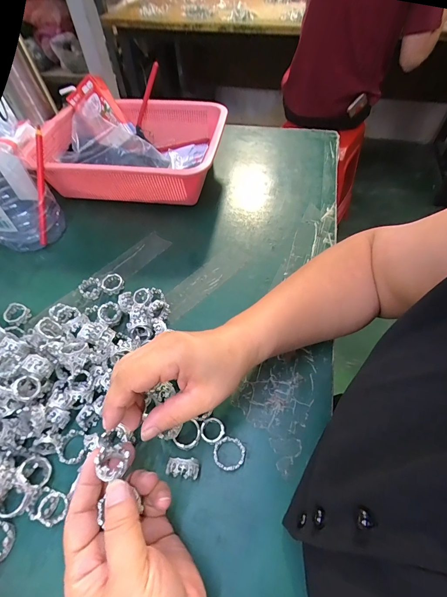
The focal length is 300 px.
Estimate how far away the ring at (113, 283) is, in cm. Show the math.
Opposite edges: (100, 284), (124, 284)
Physical span ≈ 3.1 cm
Span in pixels = 124 − 100 = 24 px
Distance from the camera = focal length × physical span / span in pixels = 300 × 3.1 / 24 = 38.8 cm
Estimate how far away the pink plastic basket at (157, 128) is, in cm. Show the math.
Opposite edges: (42, 135), (222, 135)
Physical span ≈ 30.2 cm
Span in pixels = 222 − 42 = 180 px
Distance from the camera = focal length × physical span / span in pixels = 300 × 30.2 / 180 = 50.3 cm
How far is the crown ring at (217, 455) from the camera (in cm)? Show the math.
Opposite edges: (228, 436), (228, 472)
Physical span ≈ 3.3 cm
Span in pixels = 472 − 436 = 36 px
Distance from the camera = focal length × physical span / span in pixels = 300 × 3.3 / 36 = 27.5 cm
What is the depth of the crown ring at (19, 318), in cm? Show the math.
Opposite edges: (2, 315), (31, 315)
Physical span ≈ 3.6 cm
Span in pixels = 31 − 2 = 29 px
Distance from the camera = focal length × physical span / span in pixels = 300 × 3.6 / 29 = 37.2 cm
